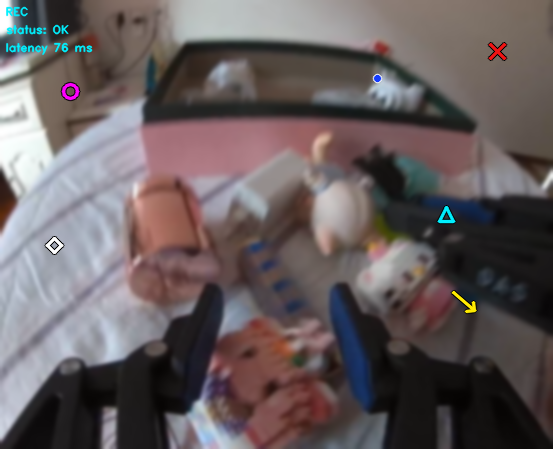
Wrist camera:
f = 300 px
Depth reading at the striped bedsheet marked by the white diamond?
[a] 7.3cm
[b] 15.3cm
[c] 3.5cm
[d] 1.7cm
[b] 15.3cm
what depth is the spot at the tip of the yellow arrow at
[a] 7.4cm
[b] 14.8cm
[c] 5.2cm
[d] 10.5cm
[b] 14.8cm
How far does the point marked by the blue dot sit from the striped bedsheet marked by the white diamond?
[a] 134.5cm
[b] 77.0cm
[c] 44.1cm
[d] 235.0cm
[c] 44.1cm
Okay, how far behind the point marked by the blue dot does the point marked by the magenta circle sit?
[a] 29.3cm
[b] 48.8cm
[b] 48.8cm
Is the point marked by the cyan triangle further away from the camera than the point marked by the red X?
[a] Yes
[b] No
[b] No
